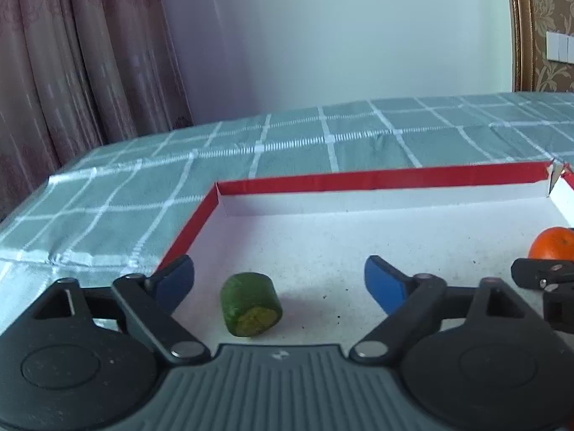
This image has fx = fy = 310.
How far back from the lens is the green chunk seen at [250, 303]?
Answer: It's roughly 15.1 centimeters from the lens.
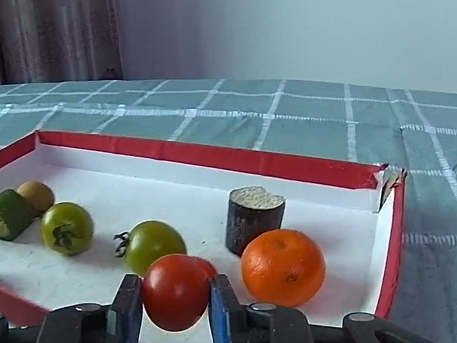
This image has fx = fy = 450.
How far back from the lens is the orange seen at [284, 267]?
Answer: It's roughly 21.9 centimeters from the lens.
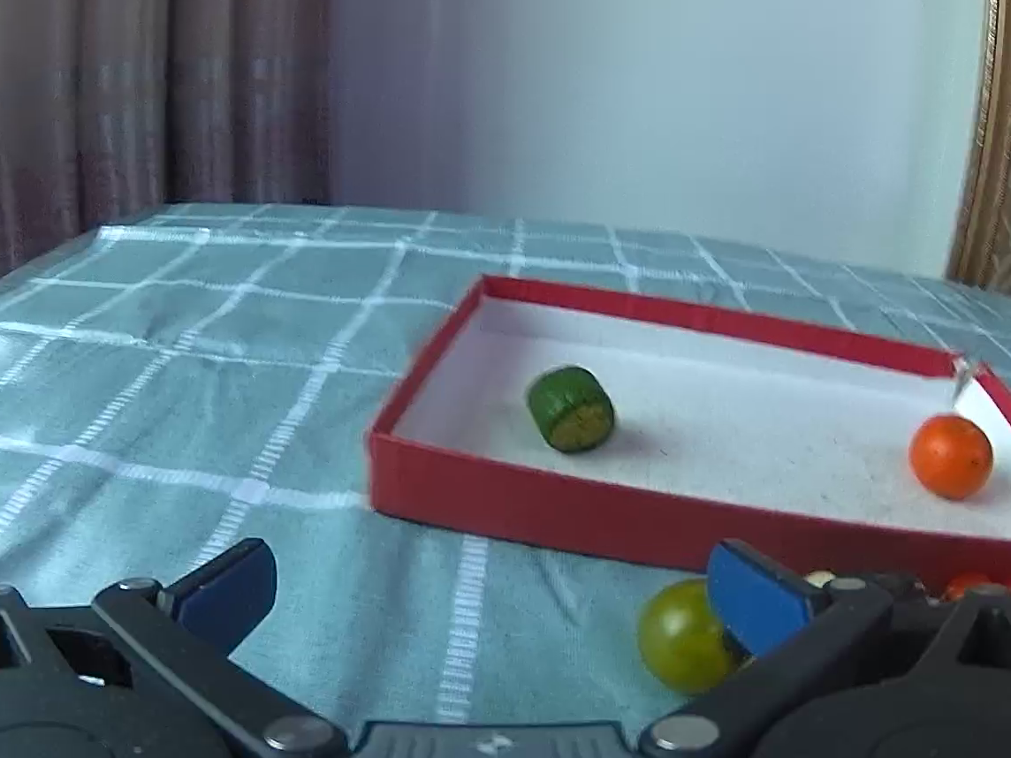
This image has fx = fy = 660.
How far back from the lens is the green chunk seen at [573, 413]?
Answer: It's roughly 26.7 centimeters from the lens.
